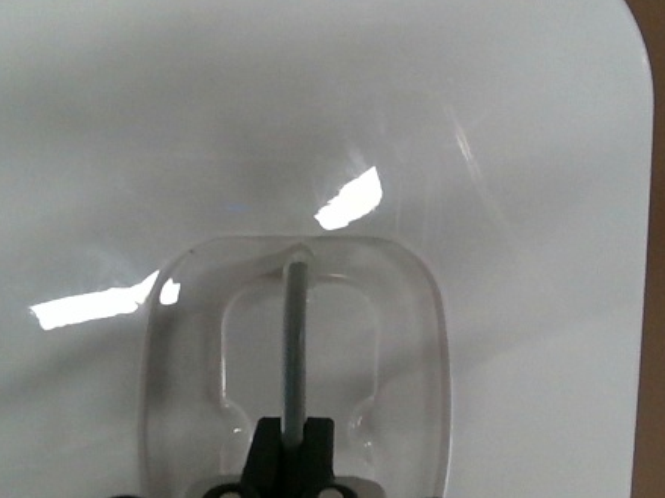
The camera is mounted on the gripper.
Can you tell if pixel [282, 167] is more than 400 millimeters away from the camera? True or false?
false
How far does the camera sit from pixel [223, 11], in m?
0.177 meters
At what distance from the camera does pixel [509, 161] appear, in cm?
19.4 centimeters
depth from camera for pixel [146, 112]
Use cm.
18.3 centimeters
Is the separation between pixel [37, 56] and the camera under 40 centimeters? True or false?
true
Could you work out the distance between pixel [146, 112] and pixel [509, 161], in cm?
11.9 centimeters
